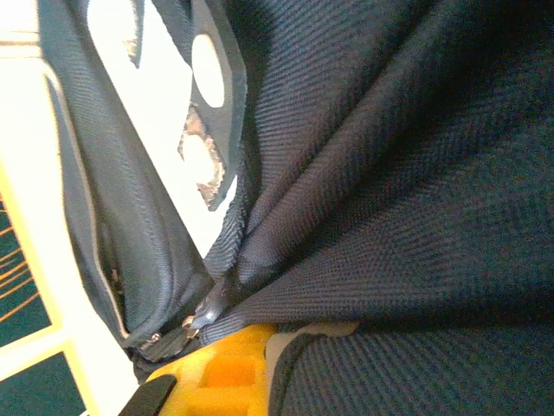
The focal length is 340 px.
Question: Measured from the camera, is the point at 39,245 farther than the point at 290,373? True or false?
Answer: true

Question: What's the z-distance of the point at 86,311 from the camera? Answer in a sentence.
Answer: That's 20.4 inches.

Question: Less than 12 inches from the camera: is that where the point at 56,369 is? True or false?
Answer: false

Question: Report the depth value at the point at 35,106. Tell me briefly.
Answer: Depth: 19.0 inches.

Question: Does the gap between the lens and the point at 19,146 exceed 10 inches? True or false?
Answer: true

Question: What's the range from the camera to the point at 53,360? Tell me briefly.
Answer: Approximately 19.4 inches.

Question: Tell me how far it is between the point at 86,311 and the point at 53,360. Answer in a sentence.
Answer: They're about 3.0 inches apart.

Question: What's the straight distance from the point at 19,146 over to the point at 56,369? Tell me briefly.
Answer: About 12.8 inches.

